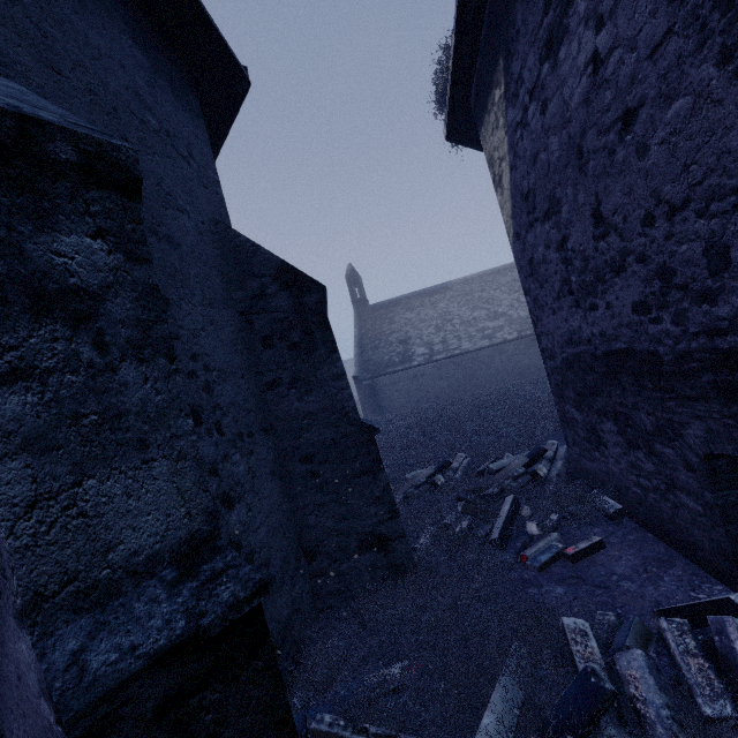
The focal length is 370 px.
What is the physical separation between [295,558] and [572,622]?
2.73 m

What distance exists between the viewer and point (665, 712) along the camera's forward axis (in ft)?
7.22

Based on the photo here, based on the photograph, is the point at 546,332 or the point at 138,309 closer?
the point at 138,309

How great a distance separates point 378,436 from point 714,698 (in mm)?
13595

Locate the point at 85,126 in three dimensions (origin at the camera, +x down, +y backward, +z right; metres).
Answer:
(-1.09, -1.66, -1.27)

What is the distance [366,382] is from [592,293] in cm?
2236

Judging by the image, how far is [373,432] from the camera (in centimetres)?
456

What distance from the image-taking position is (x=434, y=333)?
27719 mm

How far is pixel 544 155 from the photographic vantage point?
4.60m

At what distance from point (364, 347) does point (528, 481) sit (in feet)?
75.5

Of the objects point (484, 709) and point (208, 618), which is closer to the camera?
point (208, 618)

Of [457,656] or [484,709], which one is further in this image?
[457,656]

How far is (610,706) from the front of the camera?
2.23 meters

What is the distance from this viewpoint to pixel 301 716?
2.71 meters

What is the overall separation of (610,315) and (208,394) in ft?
14.2

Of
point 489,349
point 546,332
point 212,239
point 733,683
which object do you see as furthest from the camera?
point 489,349

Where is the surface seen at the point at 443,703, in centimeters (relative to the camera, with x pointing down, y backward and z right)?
(243, -268, 54)

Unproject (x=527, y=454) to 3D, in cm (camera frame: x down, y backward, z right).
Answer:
(169, -725, 312)

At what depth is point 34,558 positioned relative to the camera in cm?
110

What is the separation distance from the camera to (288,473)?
4410 millimetres

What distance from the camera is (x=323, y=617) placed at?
14.0ft

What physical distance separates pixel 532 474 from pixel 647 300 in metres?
3.90

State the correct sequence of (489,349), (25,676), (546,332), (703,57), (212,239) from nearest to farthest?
(25,676) < (703,57) < (212,239) < (546,332) < (489,349)
